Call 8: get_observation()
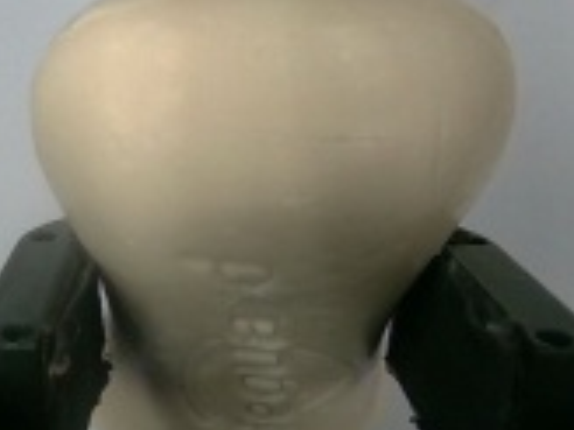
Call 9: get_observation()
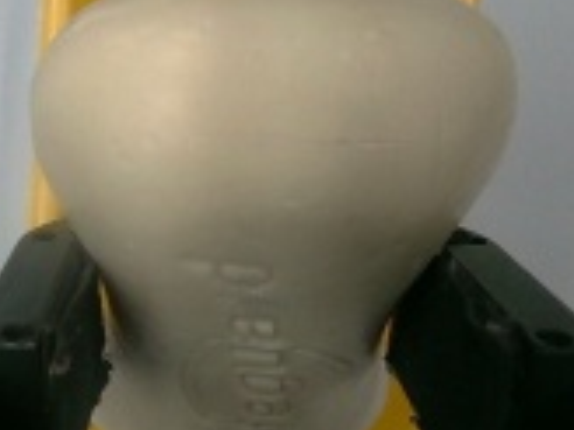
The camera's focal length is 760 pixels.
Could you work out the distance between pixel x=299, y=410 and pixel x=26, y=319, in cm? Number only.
3.8

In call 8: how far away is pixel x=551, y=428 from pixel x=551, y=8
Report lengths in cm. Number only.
17.6

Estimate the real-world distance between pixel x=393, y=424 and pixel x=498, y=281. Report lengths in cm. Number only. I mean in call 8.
14.3

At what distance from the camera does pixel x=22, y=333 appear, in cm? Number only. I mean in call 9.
7.1

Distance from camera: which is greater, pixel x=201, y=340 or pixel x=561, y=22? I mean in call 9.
pixel x=561, y=22

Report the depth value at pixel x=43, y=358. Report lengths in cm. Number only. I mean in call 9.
6.9

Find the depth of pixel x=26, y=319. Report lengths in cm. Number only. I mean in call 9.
7.2

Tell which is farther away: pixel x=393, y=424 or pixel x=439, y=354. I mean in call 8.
pixel x=393, y=424

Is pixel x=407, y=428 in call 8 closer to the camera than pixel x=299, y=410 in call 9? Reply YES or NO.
NO

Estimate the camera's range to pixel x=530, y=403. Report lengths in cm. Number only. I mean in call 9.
7.4

